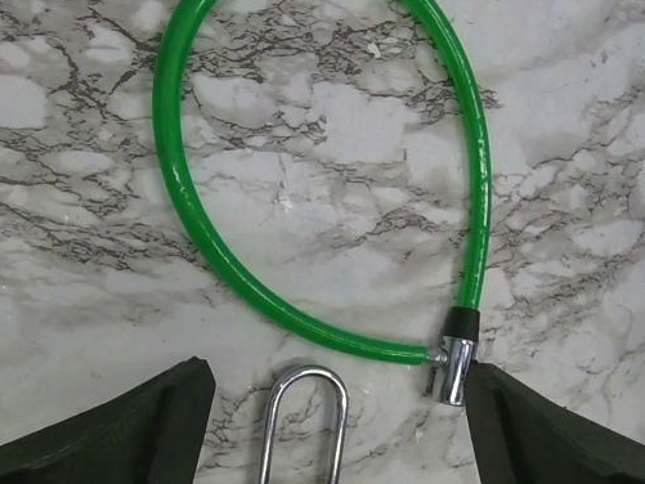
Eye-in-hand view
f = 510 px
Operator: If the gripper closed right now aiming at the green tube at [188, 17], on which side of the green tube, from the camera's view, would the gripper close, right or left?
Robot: right
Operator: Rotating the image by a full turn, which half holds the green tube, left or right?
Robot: left
